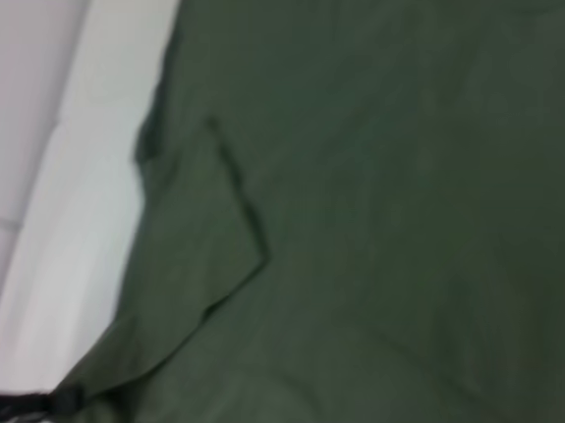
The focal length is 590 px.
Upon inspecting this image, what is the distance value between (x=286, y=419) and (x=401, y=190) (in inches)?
6.15

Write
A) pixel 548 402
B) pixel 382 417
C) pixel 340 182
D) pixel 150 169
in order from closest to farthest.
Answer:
pixel 548 402
pixel 382 417
pixel 340 182
pixel 150 169

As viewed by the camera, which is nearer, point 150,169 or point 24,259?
point 150,169

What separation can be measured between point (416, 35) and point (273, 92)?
142 mm

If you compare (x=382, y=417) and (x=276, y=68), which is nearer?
(x=382, y=417)

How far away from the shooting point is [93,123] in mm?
784

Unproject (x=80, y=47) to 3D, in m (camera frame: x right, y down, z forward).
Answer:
(-0.310, -0.252, 0.933)

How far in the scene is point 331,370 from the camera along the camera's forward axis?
350mm

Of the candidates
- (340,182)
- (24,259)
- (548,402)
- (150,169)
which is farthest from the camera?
(24,259)

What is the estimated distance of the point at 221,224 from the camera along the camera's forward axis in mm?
483

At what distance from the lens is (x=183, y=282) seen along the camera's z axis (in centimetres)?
49.9

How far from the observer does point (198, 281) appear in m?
0.483

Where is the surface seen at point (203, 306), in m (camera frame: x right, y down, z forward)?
(-0.061, 0.075, 0.466)

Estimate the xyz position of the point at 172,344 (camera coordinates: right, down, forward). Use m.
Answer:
(-0.089, 0.108, 0.484)

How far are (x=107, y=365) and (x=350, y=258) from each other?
0.937ft

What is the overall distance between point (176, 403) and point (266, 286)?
0.122 meters

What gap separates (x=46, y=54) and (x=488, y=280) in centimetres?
83.3

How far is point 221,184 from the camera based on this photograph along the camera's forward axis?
19.74 inches

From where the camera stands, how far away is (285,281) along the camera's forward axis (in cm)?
40.5

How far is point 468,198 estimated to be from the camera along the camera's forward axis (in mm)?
315

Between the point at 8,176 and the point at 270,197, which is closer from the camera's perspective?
the point at 270,197

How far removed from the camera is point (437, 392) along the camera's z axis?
11.62 inches

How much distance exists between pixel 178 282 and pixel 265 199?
11.6 centimetres
